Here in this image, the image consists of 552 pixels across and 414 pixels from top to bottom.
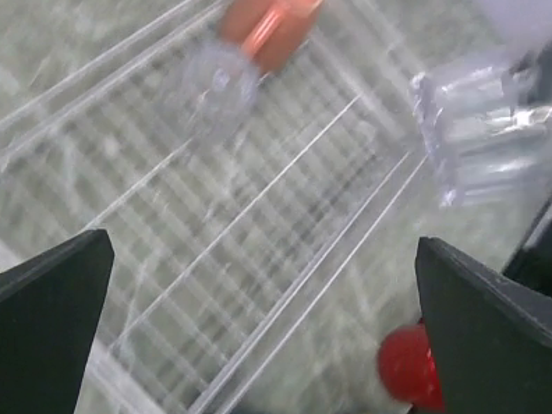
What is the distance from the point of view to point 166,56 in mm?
574

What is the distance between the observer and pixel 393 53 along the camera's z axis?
72.3 cm

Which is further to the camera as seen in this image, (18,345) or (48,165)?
(48,165)

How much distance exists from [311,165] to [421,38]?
284 millimetres

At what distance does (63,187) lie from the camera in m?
0.498

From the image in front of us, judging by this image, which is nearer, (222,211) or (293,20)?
(293,20)

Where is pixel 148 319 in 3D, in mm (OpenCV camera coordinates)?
(-116, 103, 505)

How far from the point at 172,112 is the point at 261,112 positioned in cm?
10.3

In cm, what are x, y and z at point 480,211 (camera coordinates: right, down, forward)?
(27.3, 0.5, 72.5)

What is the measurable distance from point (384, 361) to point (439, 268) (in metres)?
0.490

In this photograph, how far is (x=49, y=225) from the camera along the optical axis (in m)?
0.486

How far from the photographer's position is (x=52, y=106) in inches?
20.08

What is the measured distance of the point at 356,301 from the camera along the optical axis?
60.8cm

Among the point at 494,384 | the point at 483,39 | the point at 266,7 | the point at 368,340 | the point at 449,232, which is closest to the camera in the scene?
the point at 494,384

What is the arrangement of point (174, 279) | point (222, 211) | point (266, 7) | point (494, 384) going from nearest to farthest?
point (494, 384)
point (266, 7)
point (174, 279)
point (222, 211)

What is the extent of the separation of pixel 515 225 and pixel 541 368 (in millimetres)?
734

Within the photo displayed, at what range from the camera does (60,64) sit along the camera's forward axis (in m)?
0.522

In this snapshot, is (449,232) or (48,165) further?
(449,232)

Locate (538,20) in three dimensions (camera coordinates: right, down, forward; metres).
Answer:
(0.405, -0.287, 0.816)

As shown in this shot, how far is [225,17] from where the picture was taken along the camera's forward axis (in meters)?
0.539

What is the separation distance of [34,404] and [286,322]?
0.468m

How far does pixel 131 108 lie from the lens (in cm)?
54.4

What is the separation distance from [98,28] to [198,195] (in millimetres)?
198
